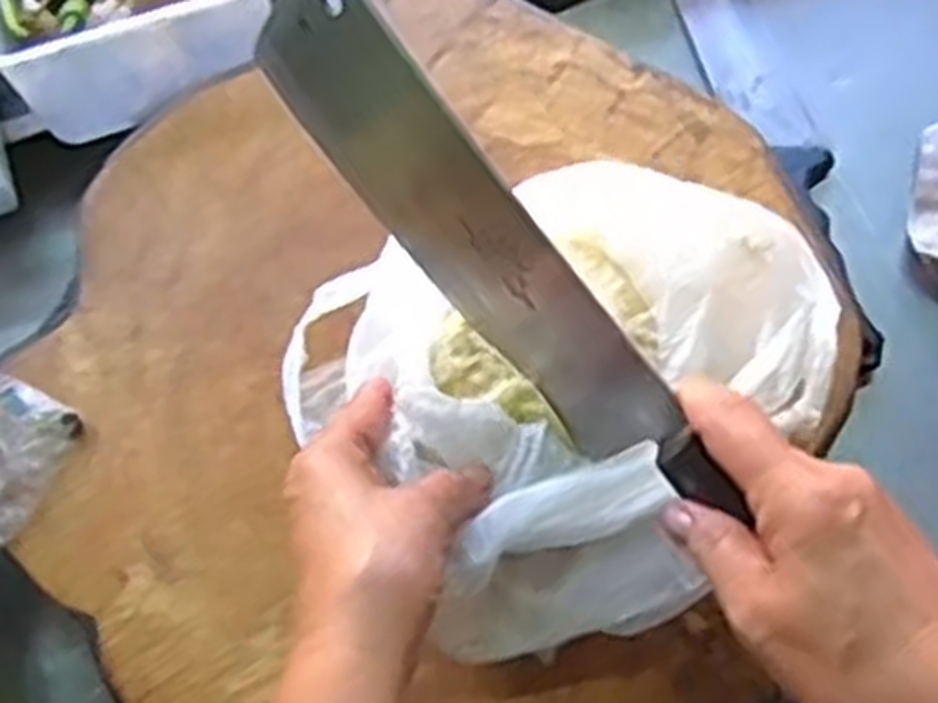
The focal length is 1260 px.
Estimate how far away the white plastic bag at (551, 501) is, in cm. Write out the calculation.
Edge pixels: (281, 398), (834, 398)
Physical span ≈ 23.3 cm
Span in pixels = 834 − 281 = 553 px
Distance = focal length × physical span / span in pixels = 1260 × 23.3 / 553 = 53.1 cm
